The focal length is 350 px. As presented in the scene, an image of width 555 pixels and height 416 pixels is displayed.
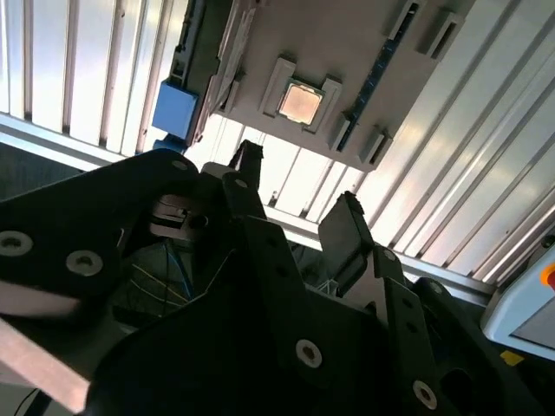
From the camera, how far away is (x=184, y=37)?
17.5cm

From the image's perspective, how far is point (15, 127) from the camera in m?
0.37

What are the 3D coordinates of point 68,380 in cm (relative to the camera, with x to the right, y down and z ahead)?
(-3.6, 3.1, 5.9)

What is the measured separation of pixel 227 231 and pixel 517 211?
1.371ft

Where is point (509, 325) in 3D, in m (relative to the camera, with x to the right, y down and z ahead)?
(0.297, 0.153, 0.433)

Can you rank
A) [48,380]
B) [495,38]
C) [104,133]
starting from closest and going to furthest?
[48,380] → [495,38] → [104,133]

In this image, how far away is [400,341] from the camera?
83mm

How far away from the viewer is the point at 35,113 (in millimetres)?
360

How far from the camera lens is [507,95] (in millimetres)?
330

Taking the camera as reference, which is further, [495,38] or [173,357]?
[495,38]

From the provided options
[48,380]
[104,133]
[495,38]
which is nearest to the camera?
[48,380]

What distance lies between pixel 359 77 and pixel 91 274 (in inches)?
12.17

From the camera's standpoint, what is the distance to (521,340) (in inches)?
17.67

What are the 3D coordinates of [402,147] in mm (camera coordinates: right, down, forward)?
(134, -61, 362)

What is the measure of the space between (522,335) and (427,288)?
0.45 meters

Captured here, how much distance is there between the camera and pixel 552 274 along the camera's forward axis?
0.38m

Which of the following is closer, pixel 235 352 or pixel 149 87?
pixel 235 352

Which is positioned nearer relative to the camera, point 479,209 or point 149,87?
point 149,87

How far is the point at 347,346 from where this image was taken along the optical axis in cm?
8.3

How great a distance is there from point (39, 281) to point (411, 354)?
0.08 m

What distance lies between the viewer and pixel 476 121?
34.4 centimetres

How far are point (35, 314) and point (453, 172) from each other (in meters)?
0.40

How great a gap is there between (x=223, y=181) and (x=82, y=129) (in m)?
0.33
